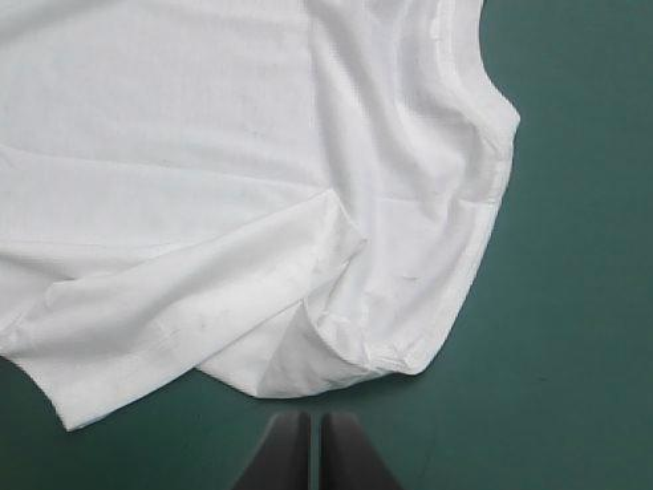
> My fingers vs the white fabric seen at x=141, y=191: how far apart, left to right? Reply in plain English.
Close to 9.9 cm to the left.
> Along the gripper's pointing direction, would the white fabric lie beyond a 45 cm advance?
Nope
